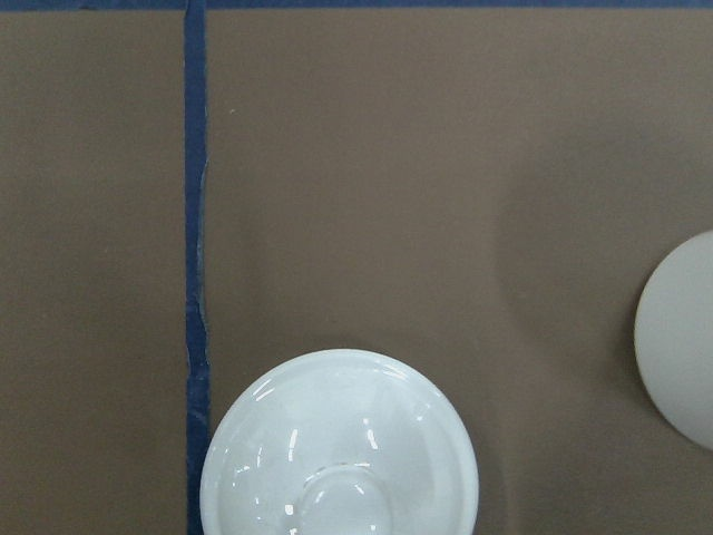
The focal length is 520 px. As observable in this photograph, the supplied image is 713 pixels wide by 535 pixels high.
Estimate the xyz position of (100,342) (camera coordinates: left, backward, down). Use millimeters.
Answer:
(107, -216, 31)

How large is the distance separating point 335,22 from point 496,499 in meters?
0.221

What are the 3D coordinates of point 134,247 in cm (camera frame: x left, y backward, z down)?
(9.4, -22.0, -0.9)

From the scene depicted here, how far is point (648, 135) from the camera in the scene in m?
0.239

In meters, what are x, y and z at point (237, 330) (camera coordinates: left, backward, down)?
(0.050, -0.219, 0.026)

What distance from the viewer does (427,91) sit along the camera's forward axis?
0.234m

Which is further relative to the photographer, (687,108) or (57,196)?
(687,108)

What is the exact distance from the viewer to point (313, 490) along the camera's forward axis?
20.8 centimetres

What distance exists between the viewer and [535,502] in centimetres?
22.1

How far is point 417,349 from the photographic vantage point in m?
0.224

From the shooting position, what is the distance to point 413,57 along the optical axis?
0.235 metres

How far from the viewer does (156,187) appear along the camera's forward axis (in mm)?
222

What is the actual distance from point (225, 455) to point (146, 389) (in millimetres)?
45

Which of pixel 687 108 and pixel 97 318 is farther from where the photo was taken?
pixel 687 108

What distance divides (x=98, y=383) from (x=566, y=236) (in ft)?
0.694

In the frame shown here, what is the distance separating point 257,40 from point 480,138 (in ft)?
0.357

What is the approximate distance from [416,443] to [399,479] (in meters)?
0.016

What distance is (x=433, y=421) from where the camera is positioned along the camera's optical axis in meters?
0.212

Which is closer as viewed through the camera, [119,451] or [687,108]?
[119,451]

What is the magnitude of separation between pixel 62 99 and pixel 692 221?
28.6cm

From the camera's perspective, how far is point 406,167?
0.230 m
